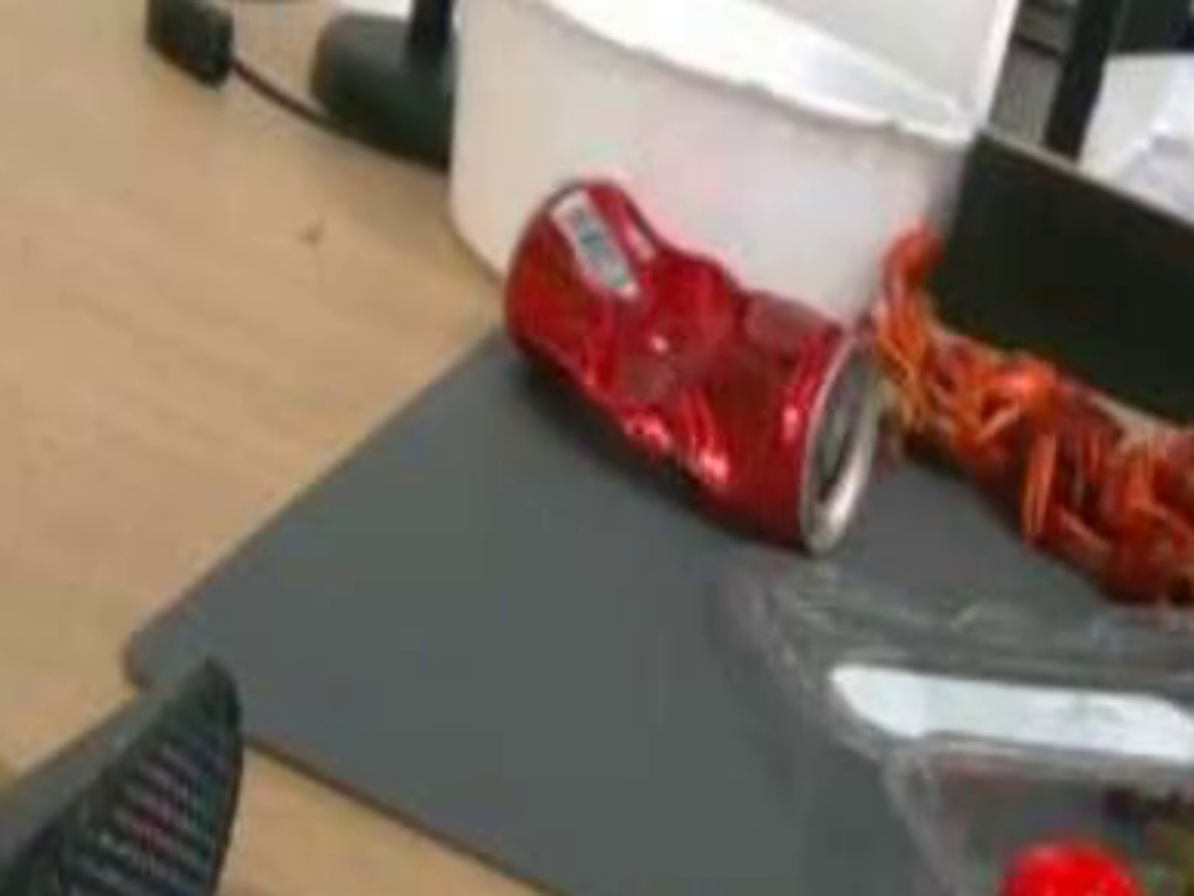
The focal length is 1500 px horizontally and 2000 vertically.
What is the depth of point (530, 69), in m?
0.54
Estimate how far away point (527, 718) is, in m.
0.34
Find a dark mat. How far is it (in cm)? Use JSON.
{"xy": [543, 629], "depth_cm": 37.1}
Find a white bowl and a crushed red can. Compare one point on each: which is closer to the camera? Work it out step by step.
White bowl: pixel (663, 121), depth ≈ 52.1 cm
Crushed red can: pixel (697, 371), depth ≈ 46.3 cm
Comparison: 46.3 < 52.1
Answer: crushed red can
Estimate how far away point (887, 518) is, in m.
0.52
